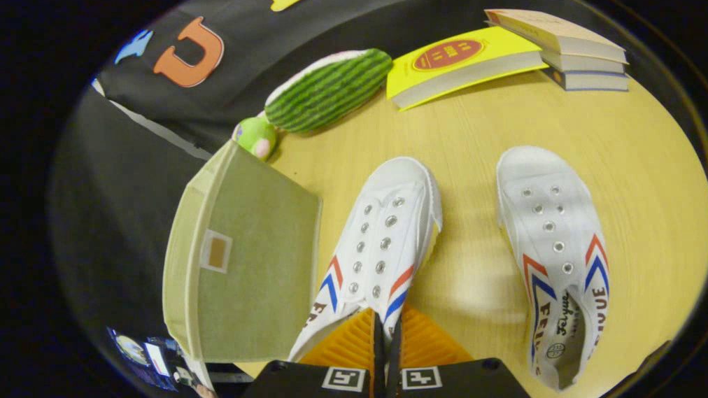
Measured in 3D, the distance from the spot at column 478, row 352 to the spot at column 196, row 261 is 27.0 centimeters.
Measured in 3D, the distance from the spot at column 317, row 150 to the spot at column 225, row 128 is 59.3 centimeters.
Measured in 3D, the distance from the spot at column 506, row 333 to the spot at column 272, row 266 is 25.8 centimeters.
In this photo, of the spot at column 196, row 261 and the spot at column 317, row 150, the one closer to the camera is the spot at column 196, row 261.
The camera sees the spot at column 478, row 352 at a depth of 12.3 centimeters.
The estimated depth of the spot at column 225, row 128 from the camera is 73.2 centimeters.
